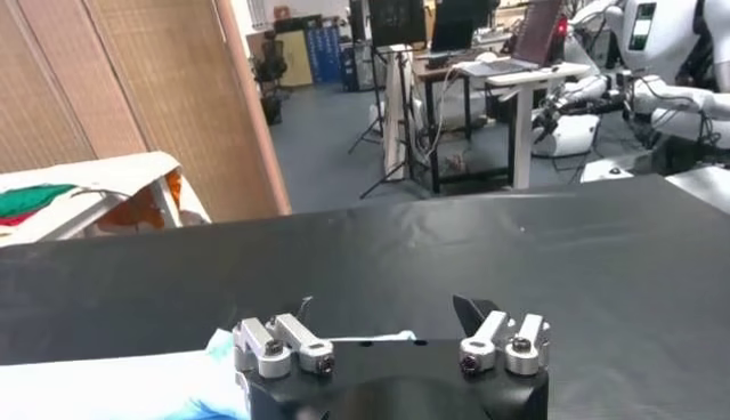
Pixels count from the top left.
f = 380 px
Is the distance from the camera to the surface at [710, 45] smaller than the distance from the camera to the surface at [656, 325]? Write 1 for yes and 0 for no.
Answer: 0
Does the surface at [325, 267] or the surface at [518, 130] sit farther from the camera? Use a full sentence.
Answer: In this photo, of the surface at [325, 267] and the surface at [518, 130], the more distant one is the surface at [518, 130].
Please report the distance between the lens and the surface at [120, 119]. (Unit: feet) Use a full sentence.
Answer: The surface at [120, 119] appears at a camera distance of 5.7 ft.
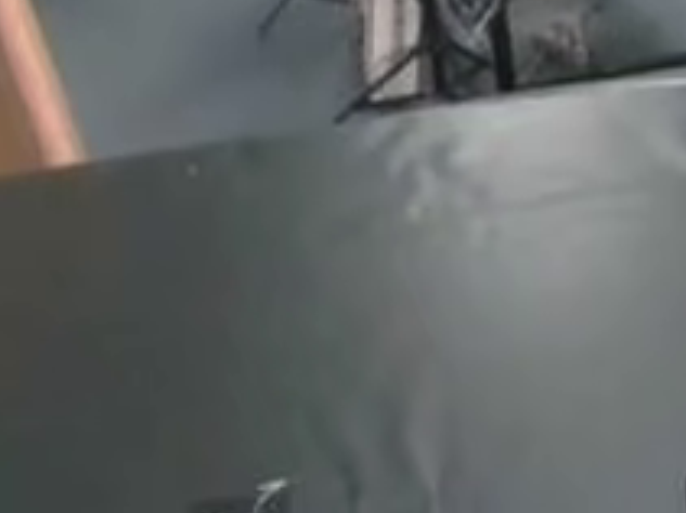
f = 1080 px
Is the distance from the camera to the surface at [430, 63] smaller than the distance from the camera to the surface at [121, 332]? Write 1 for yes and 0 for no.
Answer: 0
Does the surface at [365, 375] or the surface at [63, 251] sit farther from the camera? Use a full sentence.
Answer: In this photo, of the surface at [365, 375] and the surface at [63, 251], the more distant one is the surface at [63, 251].
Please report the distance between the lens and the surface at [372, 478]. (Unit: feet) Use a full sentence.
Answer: The surface at [372, 478] appears at a camera distance of 1.2 ft.
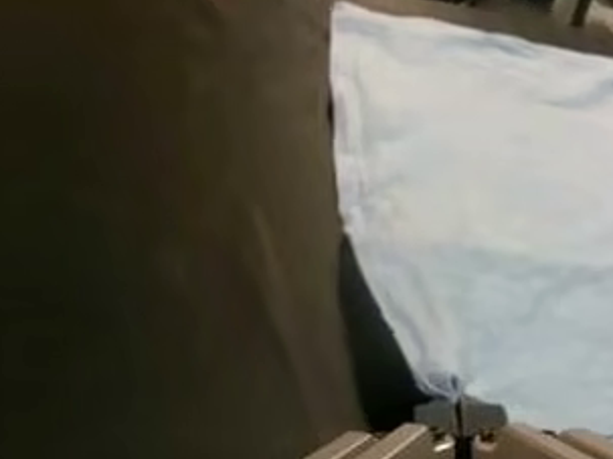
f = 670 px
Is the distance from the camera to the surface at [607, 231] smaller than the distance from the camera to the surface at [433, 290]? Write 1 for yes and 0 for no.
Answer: 0
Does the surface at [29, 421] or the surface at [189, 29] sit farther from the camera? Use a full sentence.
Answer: In this photo, of the surface at [29, 421] and the surface at [189, 29], the more distant one is the surface at [189, 29].
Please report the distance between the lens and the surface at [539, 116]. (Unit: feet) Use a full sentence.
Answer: The surface at [539, 116] appears at a camera distance of 1.5 ft.
